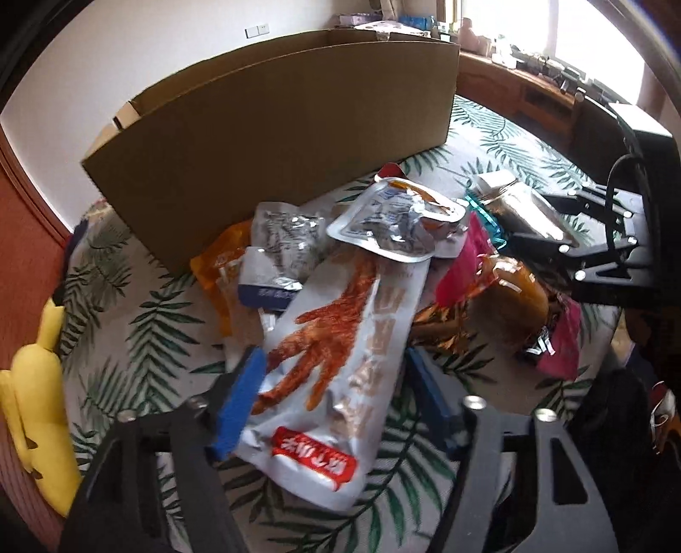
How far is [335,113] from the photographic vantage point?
0.510 ft

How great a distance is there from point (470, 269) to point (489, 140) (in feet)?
0.848

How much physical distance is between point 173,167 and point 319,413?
0.498 ft

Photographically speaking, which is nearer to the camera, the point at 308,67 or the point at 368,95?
the point at 308,67

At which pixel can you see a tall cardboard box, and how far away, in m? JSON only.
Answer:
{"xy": [273, 141], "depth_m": 0.147}

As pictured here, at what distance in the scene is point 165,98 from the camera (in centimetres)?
21.6

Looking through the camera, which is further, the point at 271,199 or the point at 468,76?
the point at 468,76

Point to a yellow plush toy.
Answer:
(34,400)

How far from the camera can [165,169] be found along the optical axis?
0.117m

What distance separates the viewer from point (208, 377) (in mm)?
140

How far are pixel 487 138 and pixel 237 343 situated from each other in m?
0.358

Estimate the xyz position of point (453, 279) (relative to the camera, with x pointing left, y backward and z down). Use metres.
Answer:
(-0.058, -0.123, -0.001)

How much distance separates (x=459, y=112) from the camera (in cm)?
30.7

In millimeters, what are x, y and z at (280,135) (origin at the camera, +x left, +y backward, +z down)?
(37, -148, -95)

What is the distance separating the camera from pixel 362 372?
10.9 cm

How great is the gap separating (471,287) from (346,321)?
66mm

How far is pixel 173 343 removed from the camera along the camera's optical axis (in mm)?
154

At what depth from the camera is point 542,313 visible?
11.4 centimetres

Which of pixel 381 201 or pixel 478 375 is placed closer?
pixel 478 375

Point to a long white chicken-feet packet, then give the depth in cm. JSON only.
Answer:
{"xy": [341, 366], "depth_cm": 10.9}
